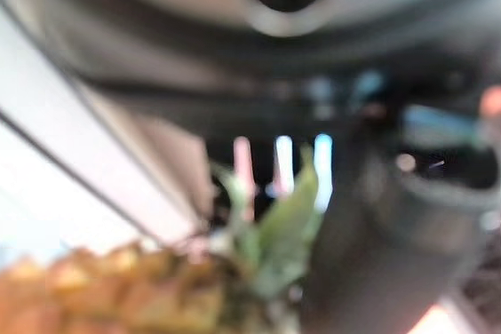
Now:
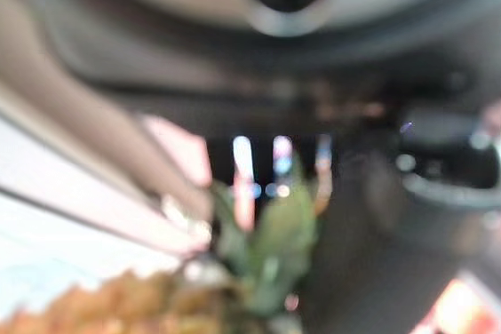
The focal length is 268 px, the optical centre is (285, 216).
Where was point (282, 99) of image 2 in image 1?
moved
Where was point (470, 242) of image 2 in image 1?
on the gripper
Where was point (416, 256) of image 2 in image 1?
on the gripper
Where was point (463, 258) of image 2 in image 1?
on the gripper
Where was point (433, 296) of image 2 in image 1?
on the gripper
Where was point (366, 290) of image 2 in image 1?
on the gripper
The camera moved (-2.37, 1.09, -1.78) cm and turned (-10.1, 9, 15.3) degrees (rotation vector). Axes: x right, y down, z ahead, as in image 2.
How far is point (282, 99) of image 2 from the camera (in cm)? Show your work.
Match in image 1: it moved, so can't triangulate
Depth by eye ~ 8.3 cm
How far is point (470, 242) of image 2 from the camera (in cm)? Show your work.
Match in image 1: it moves with the camera, so can't triangulate
Depth by eye ~ 6.2 cm
